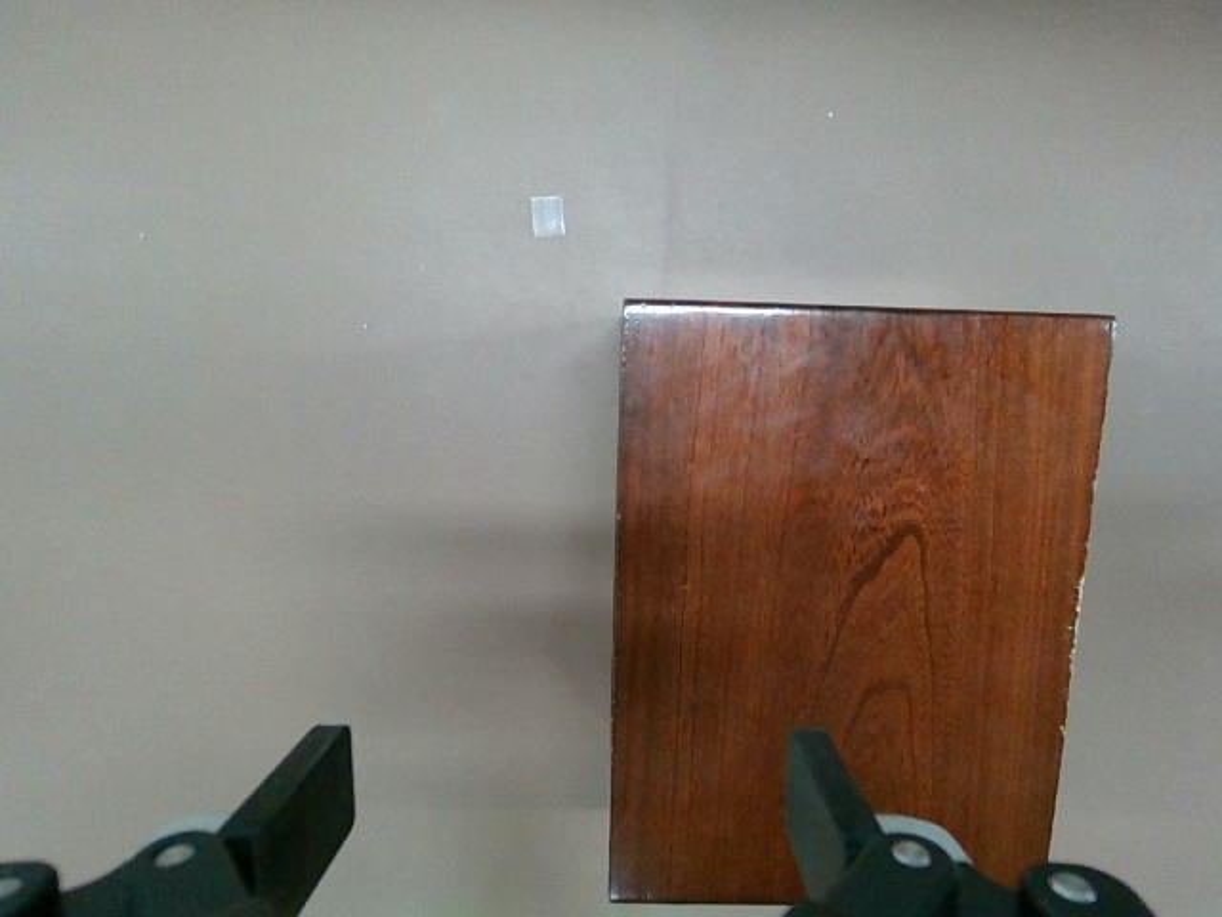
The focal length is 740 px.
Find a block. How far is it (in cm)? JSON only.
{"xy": [860, 486], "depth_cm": 39.2}
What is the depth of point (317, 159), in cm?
56.1
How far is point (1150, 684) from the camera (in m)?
0.635
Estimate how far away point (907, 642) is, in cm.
40.6
